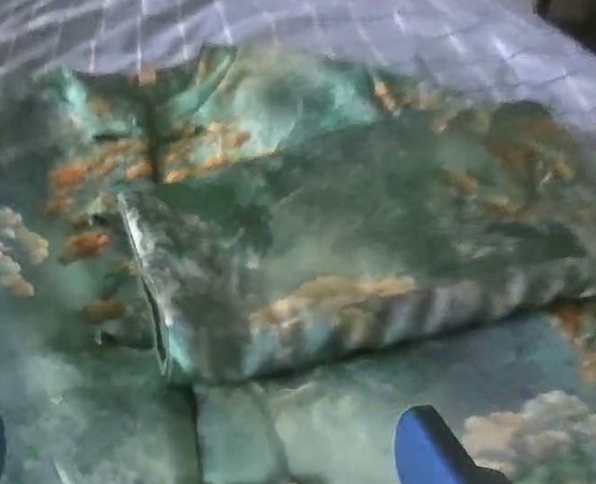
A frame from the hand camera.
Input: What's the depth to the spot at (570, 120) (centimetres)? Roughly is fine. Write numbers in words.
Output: Fifty-three centimetres
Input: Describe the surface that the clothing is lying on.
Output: A pale cloth with a grid of lines
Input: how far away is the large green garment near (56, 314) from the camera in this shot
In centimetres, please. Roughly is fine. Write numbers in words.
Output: Thirty centimetres
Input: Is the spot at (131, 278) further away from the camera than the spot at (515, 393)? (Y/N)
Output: Y
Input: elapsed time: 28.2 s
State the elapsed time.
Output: 28.2 s
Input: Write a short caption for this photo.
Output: Green cloud-patterned garment with a folded sleeve
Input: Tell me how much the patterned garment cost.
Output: Can't tell from the photo
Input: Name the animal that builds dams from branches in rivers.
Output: Beaver
